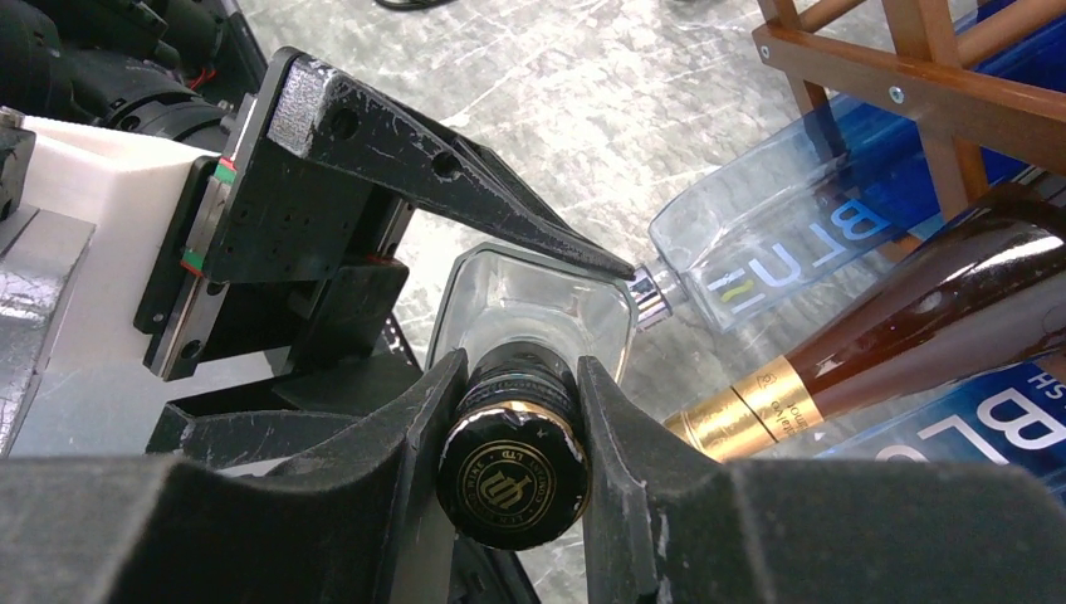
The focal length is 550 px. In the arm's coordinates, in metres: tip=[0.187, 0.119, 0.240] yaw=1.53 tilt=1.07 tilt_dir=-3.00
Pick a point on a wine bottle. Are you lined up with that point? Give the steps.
Wine bottle: at (961, 315)
Where the gripper would land if it went straight down: (521, 368)
Error right in the picture ≈ 0.131 m
Error up in the picture ≈ 0.019 m
Picture right, in the arm's axes = (cos(yaw), sin(yaw)) = (cos(1.53), sin(1.53)) = (0.041, 0.999)
Picture up, in the arm's axes = (-sin(yaw), cos(yaw)) = (-0.999, 0.041)
Move = error right × picture right + error up × picture up = 0.131 × (0.041, 0.999) + 0.019 × (-0.999, 0.041) = (-0.014, 0.132) m
Target = tip + move = (0.187, 0.119) + (-0.014, 0.132) = (0.173, 0.251) m
Distance to move = √((-0.014)² + 0.132²) = 0.133 m
Lined up (within 0.02 m)? 0.133 ≥ 0.02, so no
